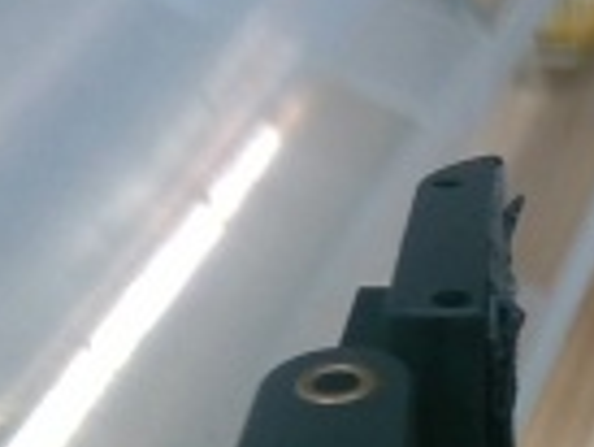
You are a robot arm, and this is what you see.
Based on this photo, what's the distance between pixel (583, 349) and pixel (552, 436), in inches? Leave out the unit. 1.1
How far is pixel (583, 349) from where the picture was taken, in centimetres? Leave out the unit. 26.7
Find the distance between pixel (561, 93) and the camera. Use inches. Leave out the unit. 12.3
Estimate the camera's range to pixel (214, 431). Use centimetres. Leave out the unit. 26.3
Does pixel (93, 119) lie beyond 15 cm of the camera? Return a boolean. True
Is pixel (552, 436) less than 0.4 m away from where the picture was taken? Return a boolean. True
